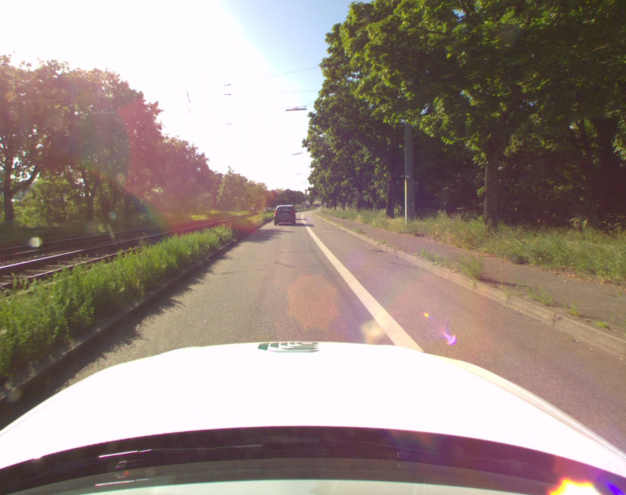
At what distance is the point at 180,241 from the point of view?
833 centimetres

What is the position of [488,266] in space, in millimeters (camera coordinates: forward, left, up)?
(8417, -3737, -363)

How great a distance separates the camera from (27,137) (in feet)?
81.3

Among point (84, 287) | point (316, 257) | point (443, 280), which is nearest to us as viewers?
point (84, 287)

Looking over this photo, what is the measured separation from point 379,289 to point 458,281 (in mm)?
1928

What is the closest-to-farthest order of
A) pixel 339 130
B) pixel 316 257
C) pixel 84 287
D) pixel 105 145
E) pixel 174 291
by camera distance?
pixel 84 287
pixel 174 291
pixel 316 257
pixel 339 130
pixel 105 145

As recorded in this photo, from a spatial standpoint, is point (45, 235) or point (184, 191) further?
point (184, 191)

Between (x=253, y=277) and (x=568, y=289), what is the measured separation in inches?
214

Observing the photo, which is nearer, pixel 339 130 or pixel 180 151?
pixel 339 130

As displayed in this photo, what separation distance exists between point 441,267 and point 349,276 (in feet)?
7.25

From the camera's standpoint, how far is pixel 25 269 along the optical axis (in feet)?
26.2

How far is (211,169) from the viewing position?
5941 cm

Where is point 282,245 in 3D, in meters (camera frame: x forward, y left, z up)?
(13.75, 1.16, 0.09)

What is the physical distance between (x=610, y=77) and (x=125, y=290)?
8879mm

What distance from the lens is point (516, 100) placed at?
10.1 metres

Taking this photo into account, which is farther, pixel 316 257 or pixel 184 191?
pixel 184 191

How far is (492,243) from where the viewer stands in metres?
9.39

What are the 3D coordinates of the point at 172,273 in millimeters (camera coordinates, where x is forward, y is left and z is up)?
(7303, 2824, -505)

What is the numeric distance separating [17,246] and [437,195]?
24911mm

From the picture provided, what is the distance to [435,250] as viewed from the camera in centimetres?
1108

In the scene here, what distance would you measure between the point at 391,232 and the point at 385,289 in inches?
433

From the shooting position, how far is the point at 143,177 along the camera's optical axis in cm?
3632

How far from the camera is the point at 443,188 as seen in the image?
2426 cm
